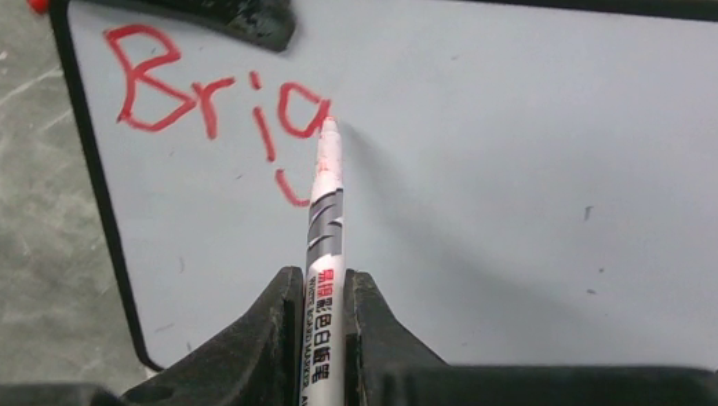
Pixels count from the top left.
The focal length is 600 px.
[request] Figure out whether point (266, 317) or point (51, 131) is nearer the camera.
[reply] point (266, 317)
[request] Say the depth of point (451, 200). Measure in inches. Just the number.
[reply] 9.0
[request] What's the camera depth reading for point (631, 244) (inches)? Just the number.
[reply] 9.7
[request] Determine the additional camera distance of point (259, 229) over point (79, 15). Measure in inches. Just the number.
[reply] 2.2
